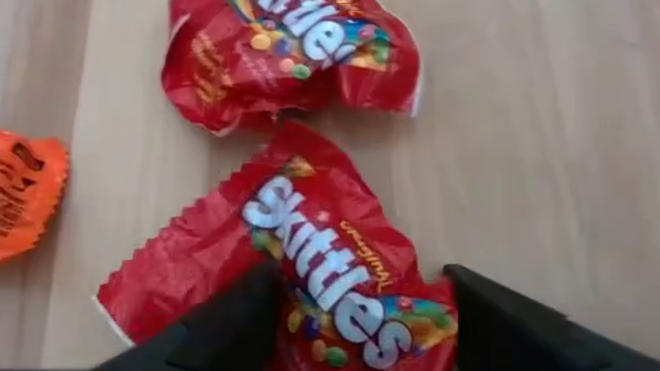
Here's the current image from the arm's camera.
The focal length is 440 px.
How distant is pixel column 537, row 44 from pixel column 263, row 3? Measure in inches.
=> About 2.7in
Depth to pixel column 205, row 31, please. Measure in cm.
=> About 10.4cm
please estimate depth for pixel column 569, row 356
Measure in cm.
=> About 6.3cm
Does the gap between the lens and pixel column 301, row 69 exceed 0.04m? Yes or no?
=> Yes
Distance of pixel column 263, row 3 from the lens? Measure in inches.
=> About 4.1in
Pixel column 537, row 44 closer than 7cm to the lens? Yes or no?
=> No
